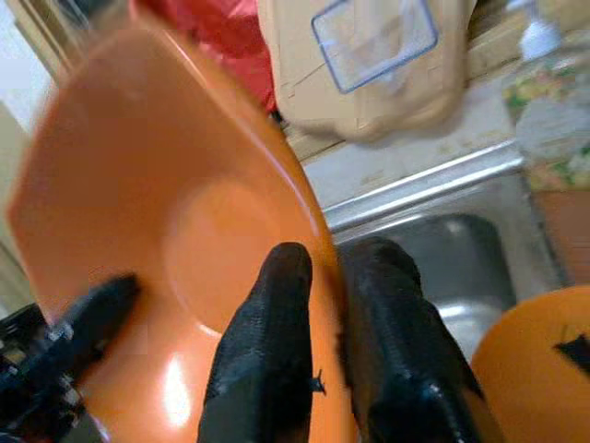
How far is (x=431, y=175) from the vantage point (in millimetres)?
498

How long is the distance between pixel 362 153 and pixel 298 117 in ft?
0.358

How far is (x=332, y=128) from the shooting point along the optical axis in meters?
0.533

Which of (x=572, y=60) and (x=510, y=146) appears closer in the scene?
(x=572, y=60)

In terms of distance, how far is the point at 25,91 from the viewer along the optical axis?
0.728 meters

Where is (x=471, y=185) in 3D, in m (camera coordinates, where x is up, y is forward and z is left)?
(0.040, 0.453, -0.217)

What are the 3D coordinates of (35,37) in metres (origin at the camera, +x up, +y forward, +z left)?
(0.317, 0.650, 0.453)

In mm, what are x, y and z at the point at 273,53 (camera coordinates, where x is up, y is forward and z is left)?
(234, 529, 30)

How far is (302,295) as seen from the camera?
73 millimetres

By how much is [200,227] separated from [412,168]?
390mm

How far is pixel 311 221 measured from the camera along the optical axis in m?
0.095

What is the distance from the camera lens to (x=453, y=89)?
1.458 ft

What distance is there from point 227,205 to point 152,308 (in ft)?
0.305

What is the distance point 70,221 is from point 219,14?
0.462 m

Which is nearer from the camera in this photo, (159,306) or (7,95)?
(159,306)

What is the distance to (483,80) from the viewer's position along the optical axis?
0.440 metres

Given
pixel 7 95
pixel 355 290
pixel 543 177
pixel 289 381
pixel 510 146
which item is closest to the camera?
pixel 289 381

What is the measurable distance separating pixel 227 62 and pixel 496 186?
0.435 meters

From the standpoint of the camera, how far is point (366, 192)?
56.5 centimetres

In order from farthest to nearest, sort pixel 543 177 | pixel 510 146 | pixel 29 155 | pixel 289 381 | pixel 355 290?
1. pixel 510 146
2. pixel 543 177
3. pixel 29 155
4. pixel 355 290
5. pixel 289 381

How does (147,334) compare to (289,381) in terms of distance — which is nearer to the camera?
(289,381)

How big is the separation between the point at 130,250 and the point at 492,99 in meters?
0.434

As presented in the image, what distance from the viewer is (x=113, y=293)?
0.723ft
